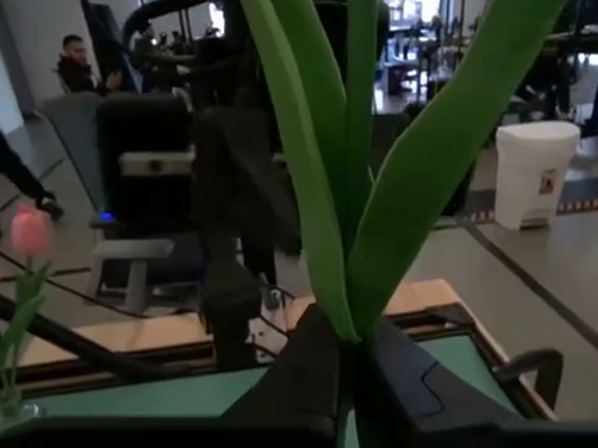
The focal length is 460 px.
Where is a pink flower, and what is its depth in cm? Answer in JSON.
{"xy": [31, 227], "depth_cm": 43.1}
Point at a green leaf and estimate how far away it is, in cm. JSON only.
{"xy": [419, 178], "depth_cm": 9.3}
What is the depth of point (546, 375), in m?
0.627
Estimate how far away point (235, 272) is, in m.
0.615
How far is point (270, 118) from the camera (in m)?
0.202
